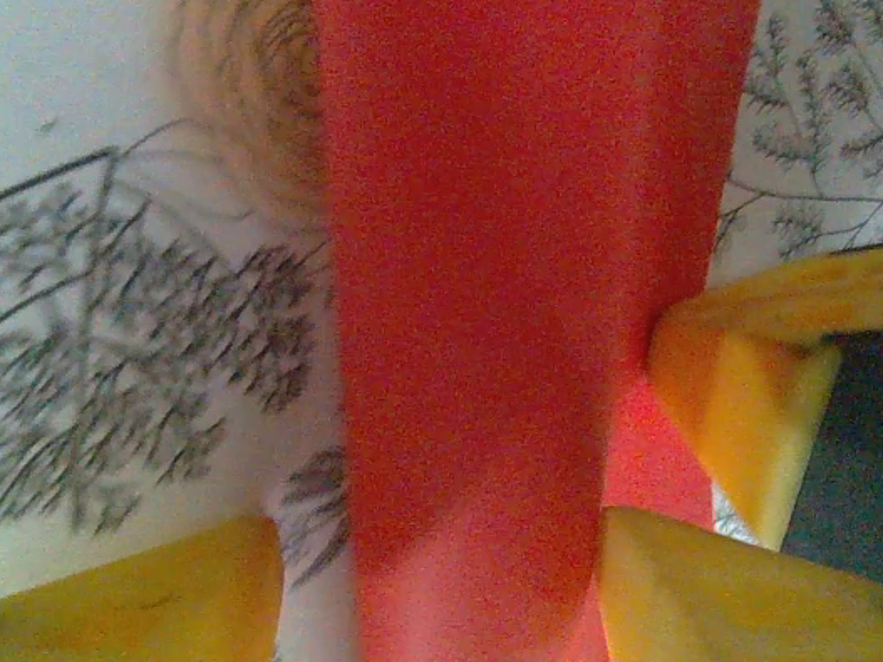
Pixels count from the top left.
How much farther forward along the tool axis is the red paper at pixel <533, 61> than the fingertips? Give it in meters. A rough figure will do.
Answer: Something like 0.03 meters.
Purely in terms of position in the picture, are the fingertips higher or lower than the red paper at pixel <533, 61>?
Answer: The fingertips are lower in the picture.
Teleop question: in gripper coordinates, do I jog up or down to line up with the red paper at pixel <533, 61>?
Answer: Go up.
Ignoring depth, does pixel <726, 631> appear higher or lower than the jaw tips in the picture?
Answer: In the picture, pixel <726, 631> appears lower than the jaw tips.
